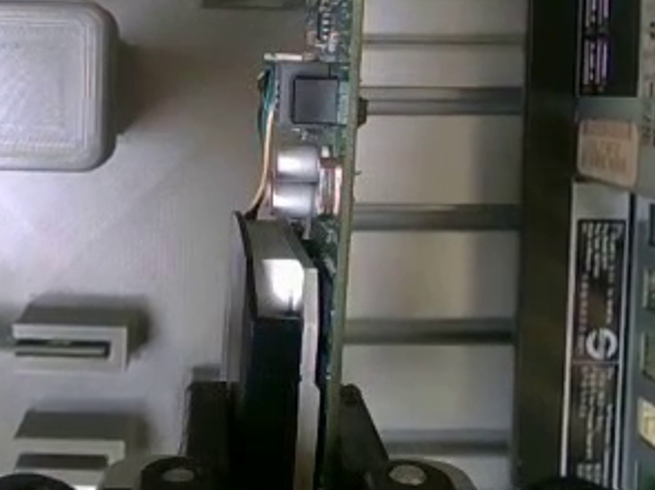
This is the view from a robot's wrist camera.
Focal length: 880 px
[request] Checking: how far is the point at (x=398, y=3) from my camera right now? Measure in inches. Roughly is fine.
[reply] Depth: 11 inches.
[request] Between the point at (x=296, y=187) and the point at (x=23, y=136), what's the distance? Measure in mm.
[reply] They're about 47 millimeters apart.
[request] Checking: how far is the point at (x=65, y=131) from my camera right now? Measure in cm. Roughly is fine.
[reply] Around 14 centimeters.
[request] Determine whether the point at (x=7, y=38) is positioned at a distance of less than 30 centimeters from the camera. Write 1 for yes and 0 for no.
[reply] 1
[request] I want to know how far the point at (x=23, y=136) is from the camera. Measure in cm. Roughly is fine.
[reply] The camera is 14 centimeters from the point at (x=23, y=136).
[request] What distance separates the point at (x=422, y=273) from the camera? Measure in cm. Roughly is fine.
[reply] Roughly 31 centimeters from the viewpoint.
